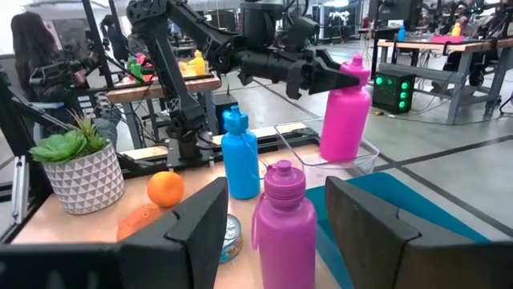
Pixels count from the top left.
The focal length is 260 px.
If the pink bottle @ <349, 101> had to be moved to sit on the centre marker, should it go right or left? left
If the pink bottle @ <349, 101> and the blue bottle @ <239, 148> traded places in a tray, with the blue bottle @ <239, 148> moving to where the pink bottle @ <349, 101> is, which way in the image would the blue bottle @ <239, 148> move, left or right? right
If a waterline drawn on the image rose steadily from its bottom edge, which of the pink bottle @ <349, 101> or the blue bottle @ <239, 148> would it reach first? the blue bottle
